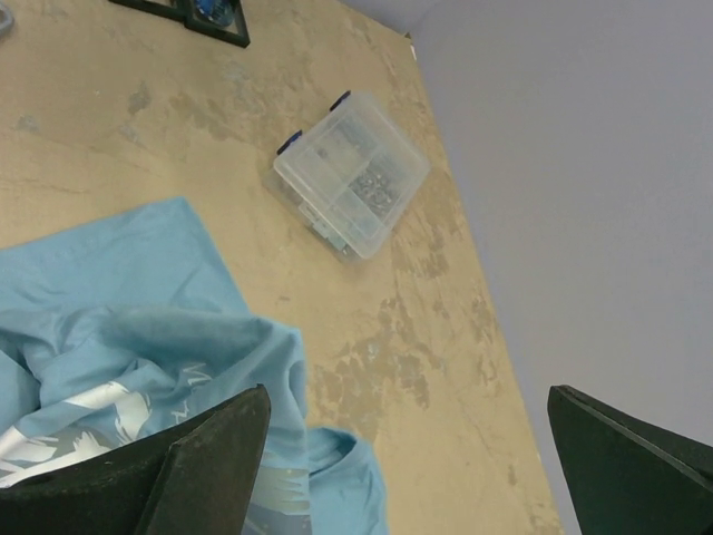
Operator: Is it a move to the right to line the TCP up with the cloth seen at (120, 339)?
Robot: No
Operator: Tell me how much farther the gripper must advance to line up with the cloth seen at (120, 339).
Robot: ~11.3cm
